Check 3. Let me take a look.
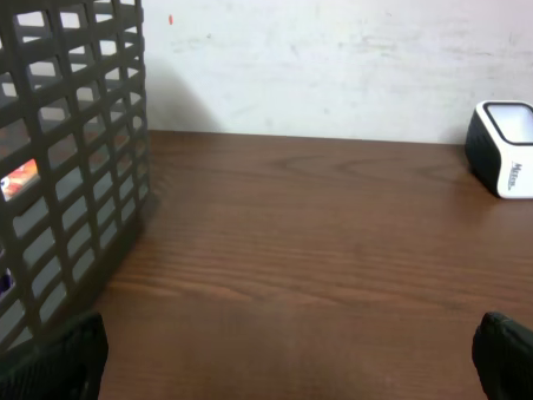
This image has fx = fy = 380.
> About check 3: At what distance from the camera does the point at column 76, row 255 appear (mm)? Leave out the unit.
281
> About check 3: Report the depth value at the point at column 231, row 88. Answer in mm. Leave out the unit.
589
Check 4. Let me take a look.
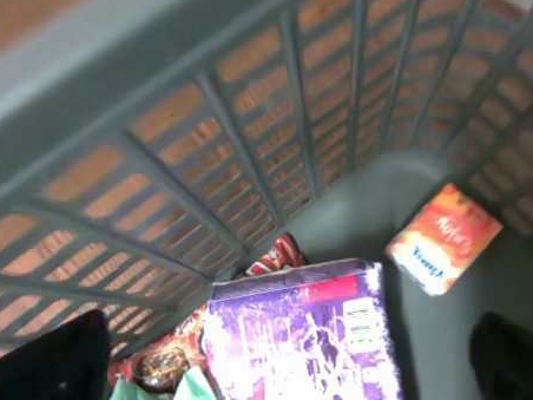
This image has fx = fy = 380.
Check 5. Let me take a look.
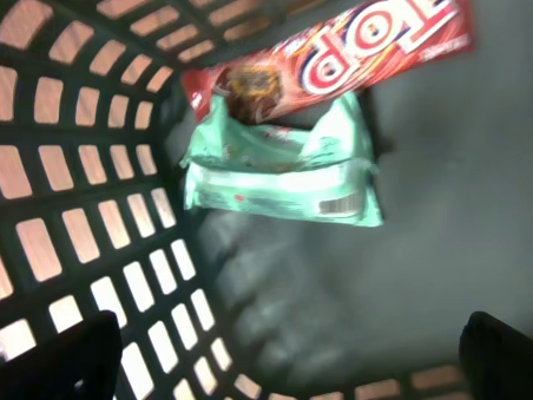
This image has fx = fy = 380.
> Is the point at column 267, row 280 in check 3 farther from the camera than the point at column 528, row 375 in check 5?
Yes
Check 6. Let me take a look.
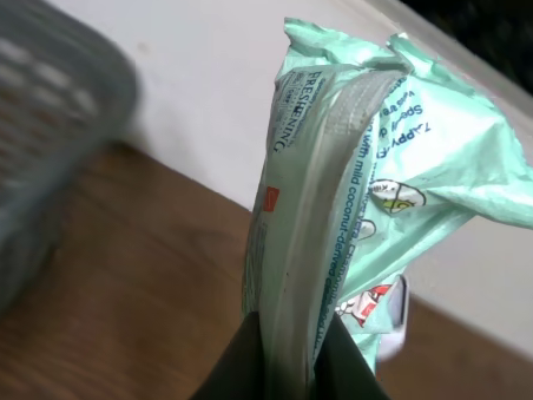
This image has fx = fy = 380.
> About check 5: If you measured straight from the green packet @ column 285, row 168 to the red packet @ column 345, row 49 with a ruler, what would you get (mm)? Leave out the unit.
75
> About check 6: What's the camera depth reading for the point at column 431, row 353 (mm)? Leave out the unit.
650
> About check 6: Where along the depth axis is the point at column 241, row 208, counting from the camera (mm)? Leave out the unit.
660
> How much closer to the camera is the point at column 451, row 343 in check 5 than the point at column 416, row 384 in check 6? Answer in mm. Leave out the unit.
353
